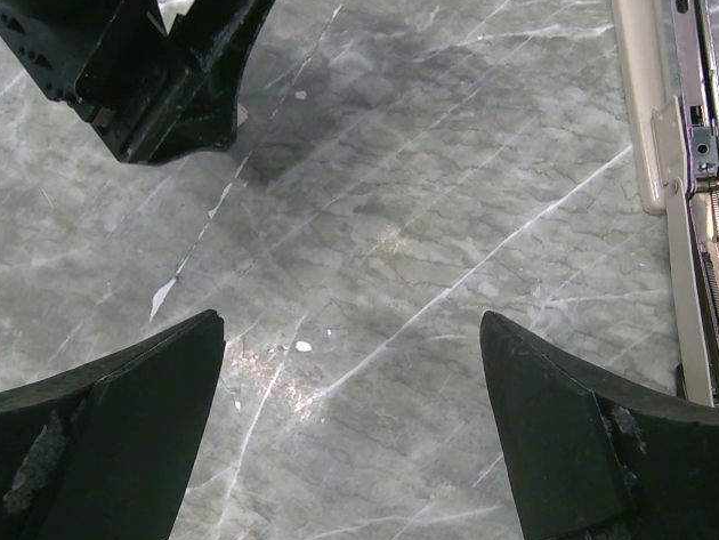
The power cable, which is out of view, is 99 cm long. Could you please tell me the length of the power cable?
99 cm
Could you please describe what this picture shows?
A grey, marble-patterned surface is seen between two dark gripper fingers, with a black object at the upper left and a long off-white and metal object along the right edge.
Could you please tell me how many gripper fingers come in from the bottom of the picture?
There are two gripper fingers.
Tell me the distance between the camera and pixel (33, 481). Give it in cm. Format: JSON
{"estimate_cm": 6.8}
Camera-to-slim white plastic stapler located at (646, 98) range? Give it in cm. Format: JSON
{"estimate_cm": 21.8}
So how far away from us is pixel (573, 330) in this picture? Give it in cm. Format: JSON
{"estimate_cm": 21.4}
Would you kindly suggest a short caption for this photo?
Gripper above a marbled grey surface
